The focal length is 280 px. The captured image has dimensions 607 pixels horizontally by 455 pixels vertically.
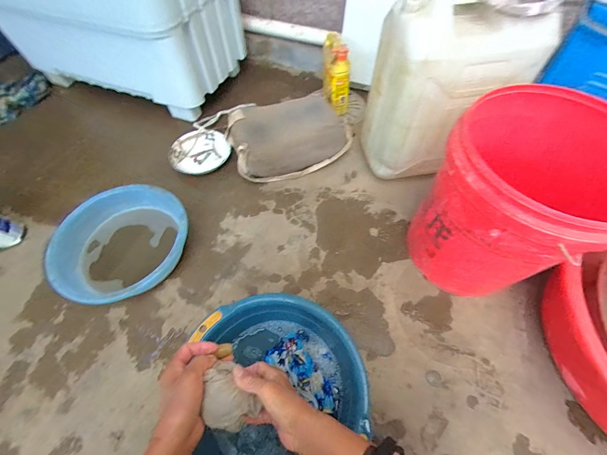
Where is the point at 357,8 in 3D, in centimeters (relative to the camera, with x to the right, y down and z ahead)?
(18.5, -74.9, 97.2)

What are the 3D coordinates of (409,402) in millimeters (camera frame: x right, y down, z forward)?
(221, 363, 590)

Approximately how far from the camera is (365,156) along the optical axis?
2.943 ft

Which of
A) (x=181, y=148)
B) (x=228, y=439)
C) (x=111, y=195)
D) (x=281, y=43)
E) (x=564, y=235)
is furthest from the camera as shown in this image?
(x=281, y=43)

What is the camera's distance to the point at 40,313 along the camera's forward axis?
0.714m

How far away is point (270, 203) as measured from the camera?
0.855 meters

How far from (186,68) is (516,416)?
1256 mm

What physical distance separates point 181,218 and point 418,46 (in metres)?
0.647

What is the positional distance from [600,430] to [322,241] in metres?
0.678

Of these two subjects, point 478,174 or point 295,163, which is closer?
point 478,174

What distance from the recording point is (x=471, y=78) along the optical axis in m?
0.603

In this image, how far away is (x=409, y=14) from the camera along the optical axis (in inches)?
21.93

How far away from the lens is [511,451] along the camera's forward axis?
549 millimetres

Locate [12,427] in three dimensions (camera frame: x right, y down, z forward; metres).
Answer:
(-0.619, 0.425, 0.605)

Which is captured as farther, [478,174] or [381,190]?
[381,190]

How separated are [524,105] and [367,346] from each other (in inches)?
22.91

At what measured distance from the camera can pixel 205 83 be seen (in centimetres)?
99.5

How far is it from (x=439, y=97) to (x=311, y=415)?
2.126ft

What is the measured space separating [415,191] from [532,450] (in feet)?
2.049

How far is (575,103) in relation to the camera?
49.6 centimetres

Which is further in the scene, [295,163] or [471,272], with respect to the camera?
[295,163]

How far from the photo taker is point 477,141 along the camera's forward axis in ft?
1.969

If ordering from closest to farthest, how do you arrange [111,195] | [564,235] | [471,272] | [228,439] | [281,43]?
[564,235] < [228,439] < [471,272] < [111,195] < [281,43]
